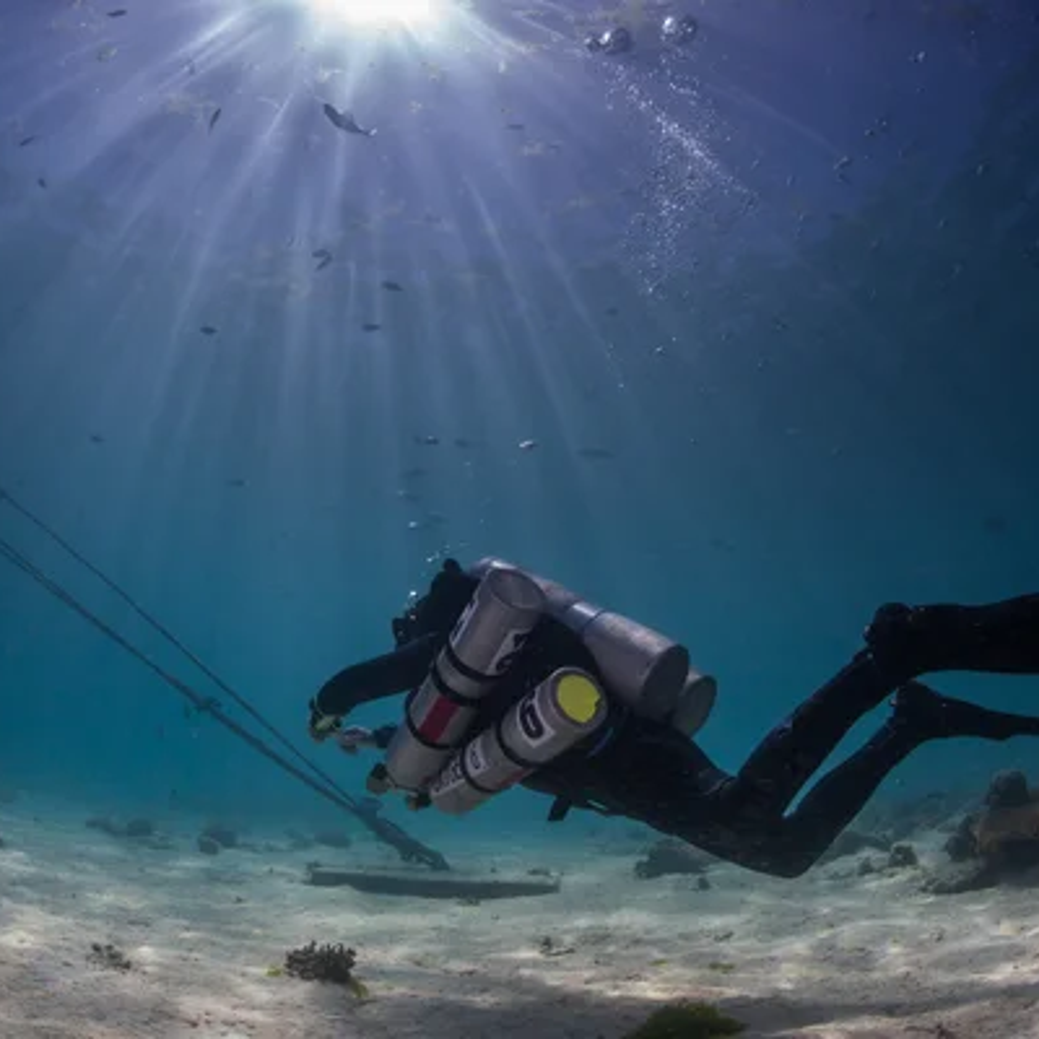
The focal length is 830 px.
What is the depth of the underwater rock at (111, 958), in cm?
601.2
